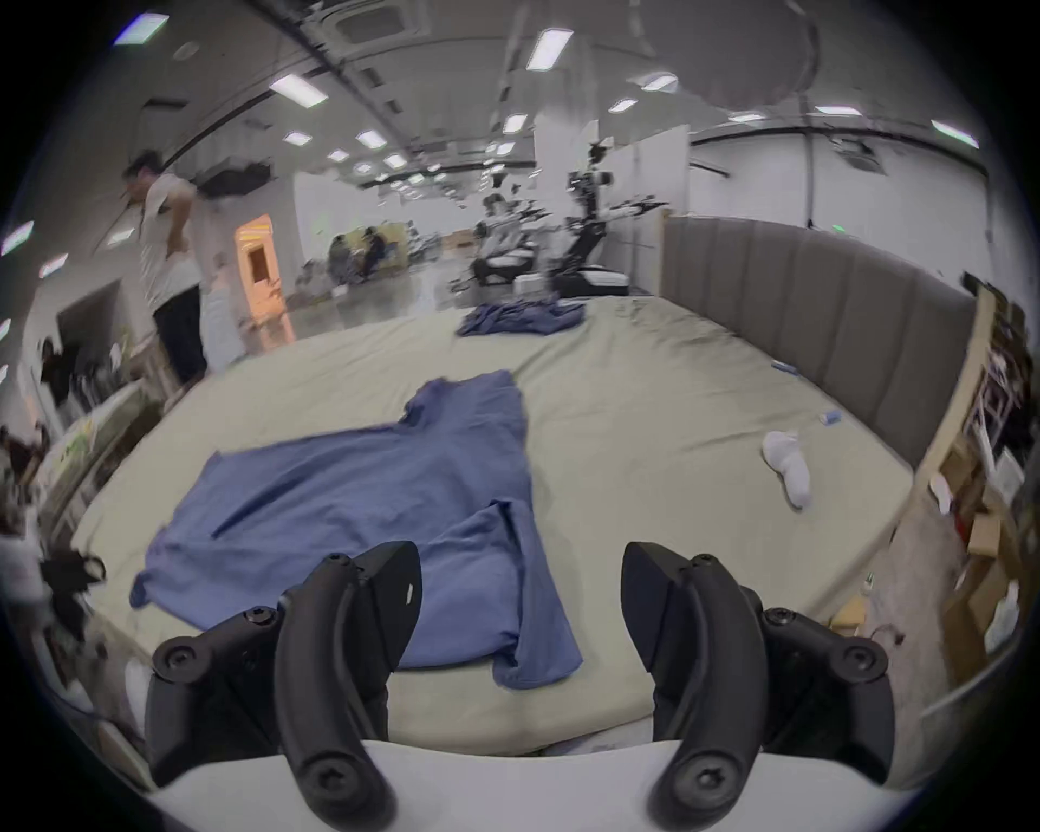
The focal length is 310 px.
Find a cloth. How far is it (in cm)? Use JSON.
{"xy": [518, 316], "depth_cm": 78.9}
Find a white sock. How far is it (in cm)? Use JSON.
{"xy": [781, 452], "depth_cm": 32.2}
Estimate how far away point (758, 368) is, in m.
0.587
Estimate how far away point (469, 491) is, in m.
0.322
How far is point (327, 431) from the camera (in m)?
0.441
